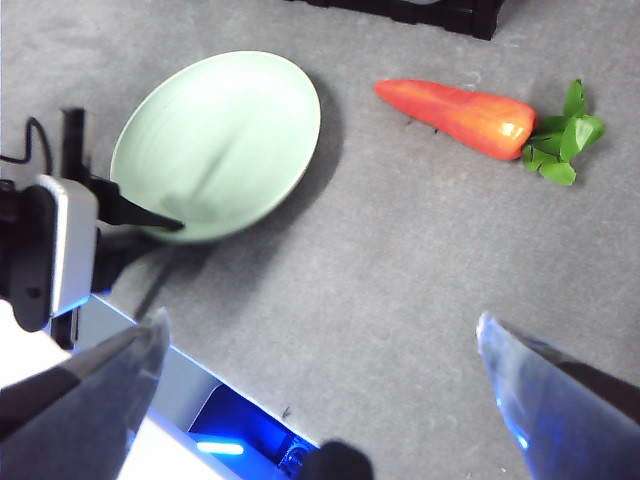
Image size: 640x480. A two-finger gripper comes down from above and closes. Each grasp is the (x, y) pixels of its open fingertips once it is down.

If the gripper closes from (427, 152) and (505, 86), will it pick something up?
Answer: Yes

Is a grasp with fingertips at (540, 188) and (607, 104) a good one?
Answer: No

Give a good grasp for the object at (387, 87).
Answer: [[478, 174], [507, 95]]

